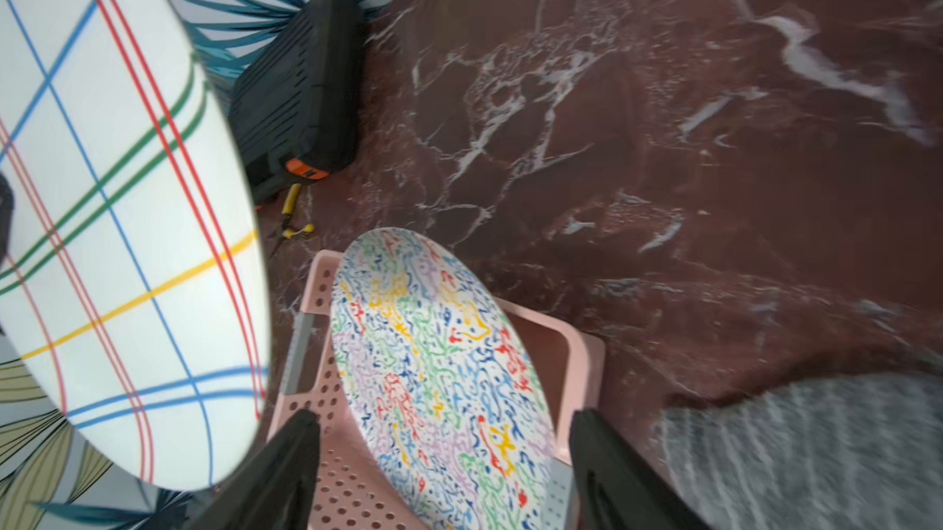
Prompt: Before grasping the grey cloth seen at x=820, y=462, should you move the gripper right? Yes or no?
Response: Yes.

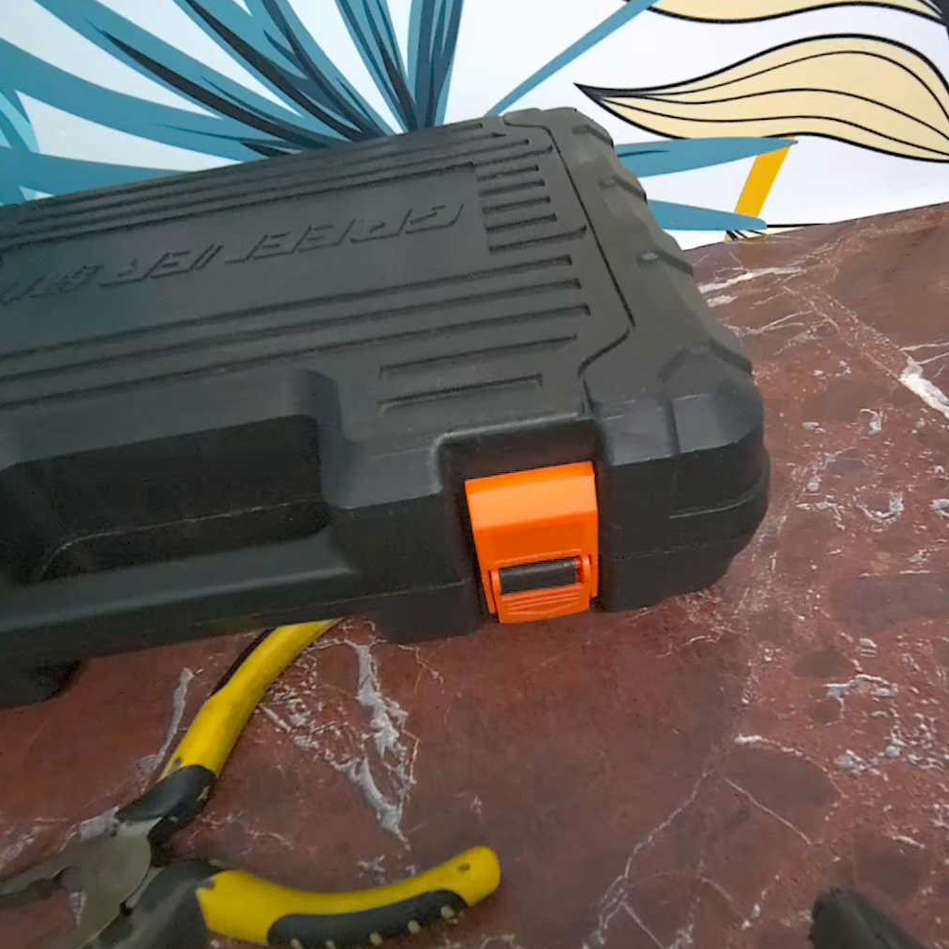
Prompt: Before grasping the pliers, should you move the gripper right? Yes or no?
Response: No.

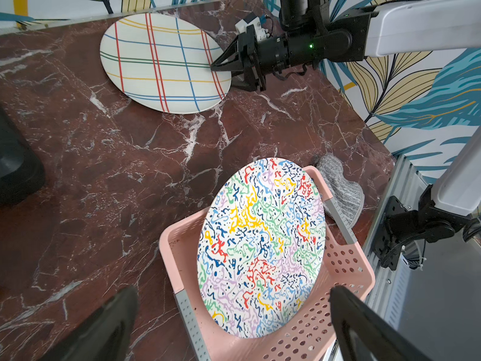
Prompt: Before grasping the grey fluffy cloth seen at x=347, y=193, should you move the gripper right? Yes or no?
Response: Yes.

